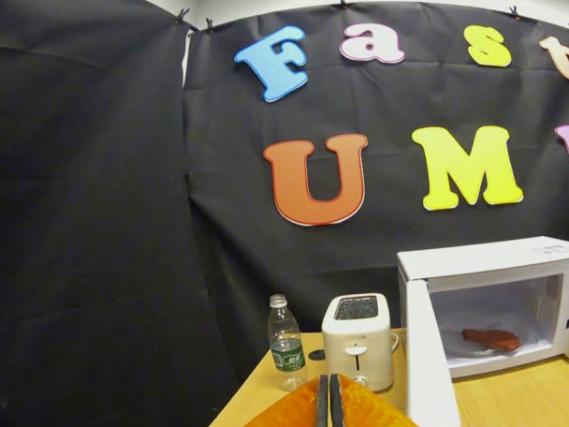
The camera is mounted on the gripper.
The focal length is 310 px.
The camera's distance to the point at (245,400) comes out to 17 inches.
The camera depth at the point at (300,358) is 18 inches.
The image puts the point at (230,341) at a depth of 33 inches.
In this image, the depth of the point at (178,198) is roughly 32 inches.
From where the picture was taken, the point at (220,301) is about 34 inches away.
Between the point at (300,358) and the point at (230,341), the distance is 18 inches.
